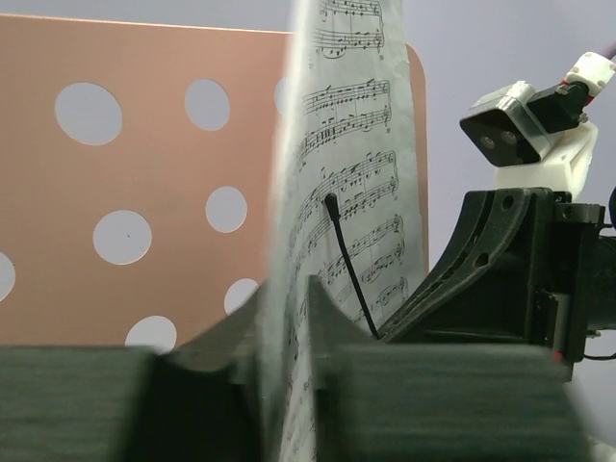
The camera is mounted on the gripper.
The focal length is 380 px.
Q: How distant is point [487, 115] from point [442, 30], in millimetres? Just the number.
A: 545
Q: How distant is point [22, 267] from point [511, 314], in millimetres? Just the number.
A: 228
Q: How distant is point [387, 363] from point [30, 148], in millimetres? Just the number.
A: 178
